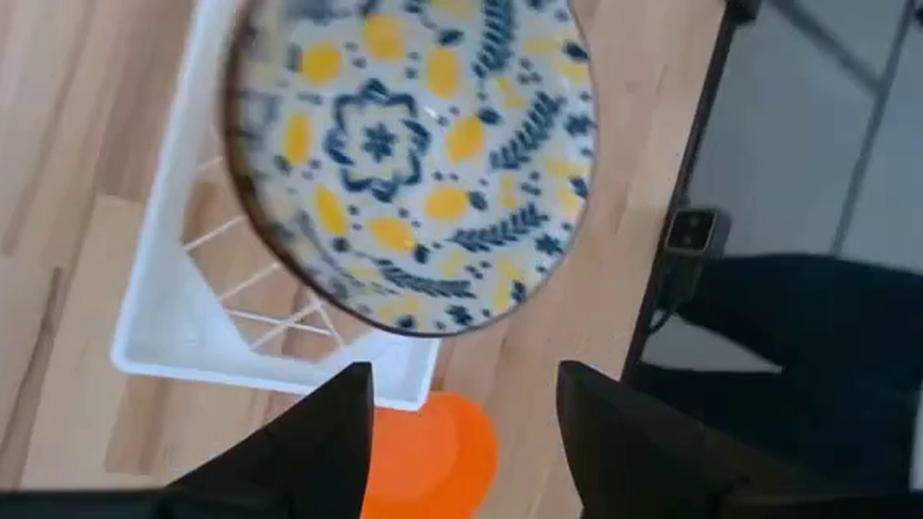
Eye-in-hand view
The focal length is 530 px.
Input: Tell me how far into the scene the patterned bowl located at (476, 153) sits, measured from the camera. Tell me briefly.
Output: 19.3 cm.
Input: From the wrist cam's point of view, where is the patterned bowl located at (476, 153) relative to the gripper's aim, horizontally and vertically? Tell me briefly.
Output: The offset is 1.0 cm to the right and 3.9 cm up.
